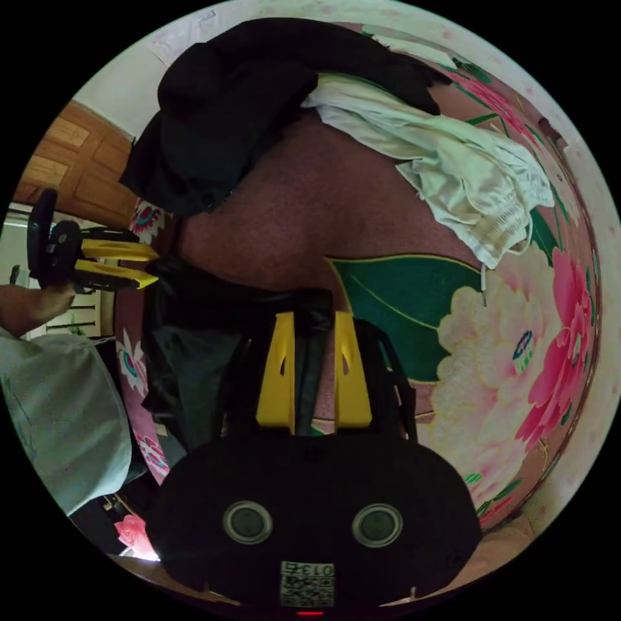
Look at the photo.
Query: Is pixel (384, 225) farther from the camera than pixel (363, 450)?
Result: Yes.
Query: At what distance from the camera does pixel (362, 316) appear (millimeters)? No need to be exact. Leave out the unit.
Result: 181
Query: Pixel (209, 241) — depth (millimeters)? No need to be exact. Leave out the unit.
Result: 189
